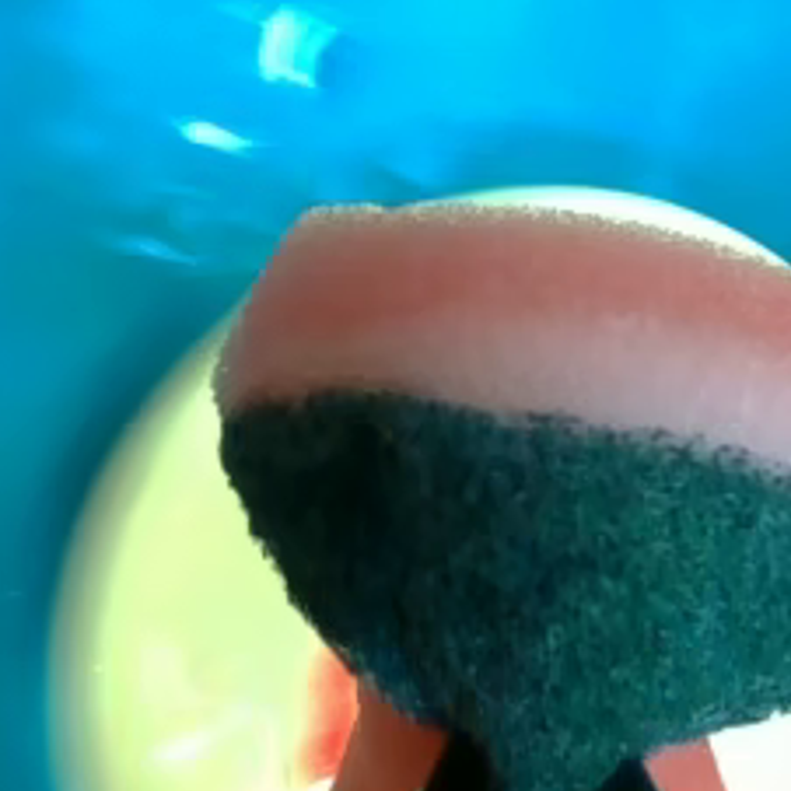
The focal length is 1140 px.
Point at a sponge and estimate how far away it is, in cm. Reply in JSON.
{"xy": [607, 456], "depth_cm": 7.3}
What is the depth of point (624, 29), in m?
0.237
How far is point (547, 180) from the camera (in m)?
0.235
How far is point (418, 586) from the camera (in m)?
0.078
